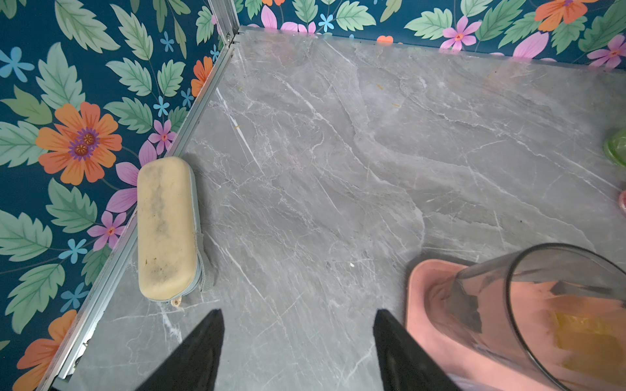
the beige case located at <166, 226> camera depth (centimeters): 27
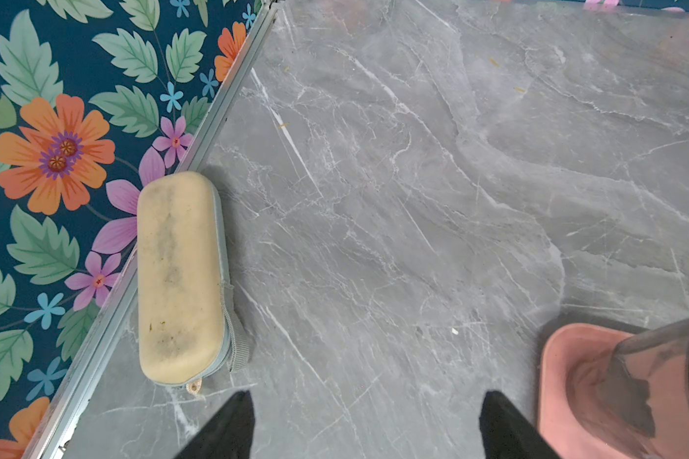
the beige oblong case located at <180, 276> camera depth (centimeters): 28
